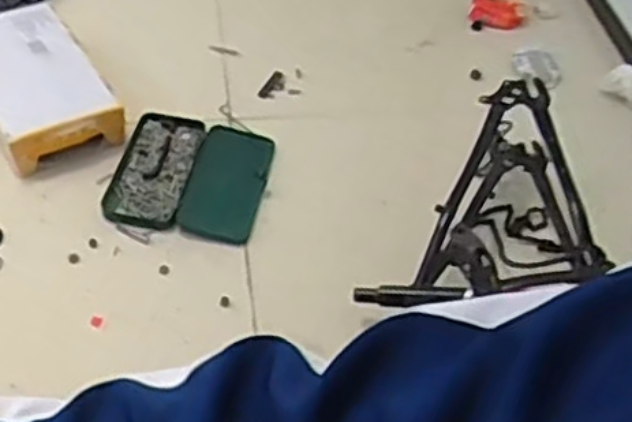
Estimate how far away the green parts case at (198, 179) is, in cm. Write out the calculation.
Edges: (118, 165), (264, 193)
True size ≈ 25.1 cm
Size in the image = √((264 - 118)² + (193 - 165)²) = 149 px
Focal length ≈ 880 px
Distance = focal length · true size / size in the image = 880 · 25.1 / 149 = 148.2 cm
